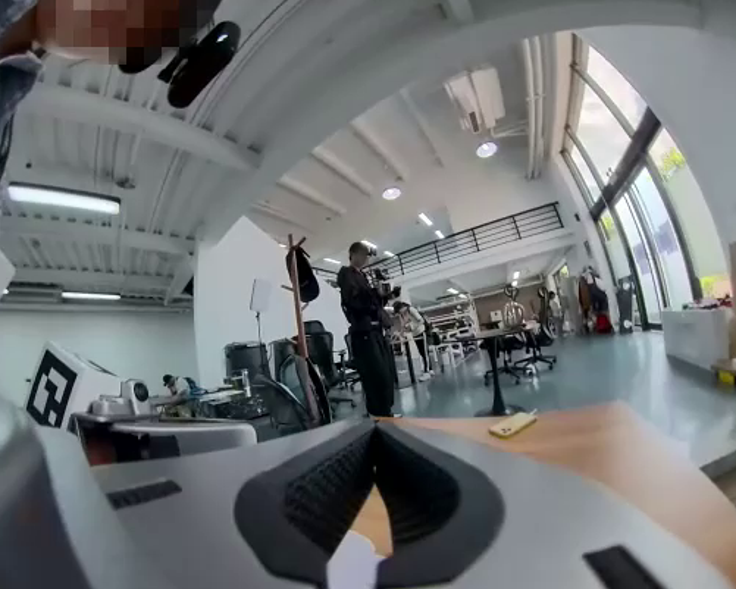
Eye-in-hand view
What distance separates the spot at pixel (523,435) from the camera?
Looks like 1.6 feet.
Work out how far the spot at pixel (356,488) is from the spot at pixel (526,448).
They're about 2.0 feet apart.
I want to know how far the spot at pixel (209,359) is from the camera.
Depth: 8.3 feet.
